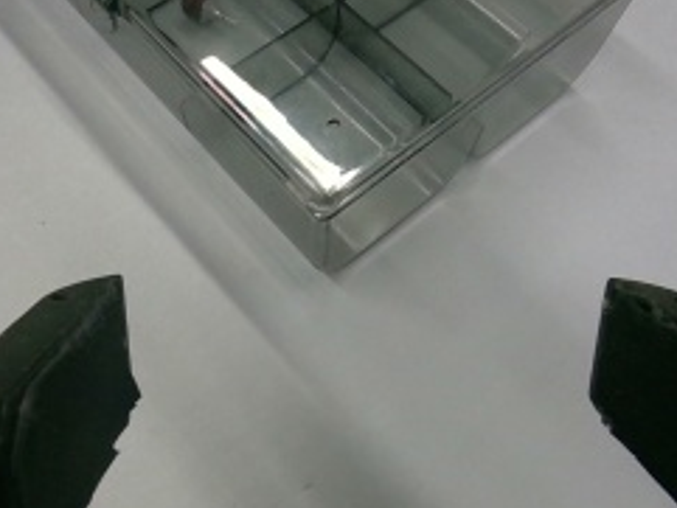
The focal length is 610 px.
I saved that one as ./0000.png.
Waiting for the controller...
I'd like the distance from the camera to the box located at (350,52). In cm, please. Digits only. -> 21.1
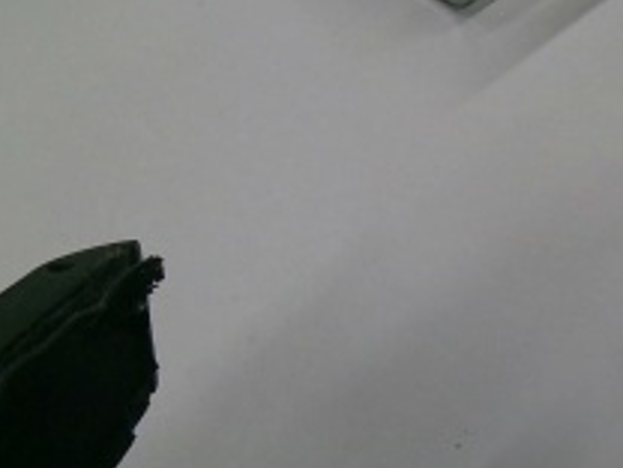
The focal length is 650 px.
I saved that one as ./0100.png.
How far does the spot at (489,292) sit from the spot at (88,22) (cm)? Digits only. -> 19.0
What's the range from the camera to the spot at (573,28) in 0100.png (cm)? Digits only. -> 19.8
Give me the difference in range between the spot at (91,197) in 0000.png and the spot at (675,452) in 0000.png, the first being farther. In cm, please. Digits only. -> 10.7
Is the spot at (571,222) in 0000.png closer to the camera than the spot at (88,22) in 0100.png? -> yes
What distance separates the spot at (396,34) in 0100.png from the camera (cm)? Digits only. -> 21.8
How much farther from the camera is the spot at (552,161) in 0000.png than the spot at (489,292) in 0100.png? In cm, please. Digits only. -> 4.5
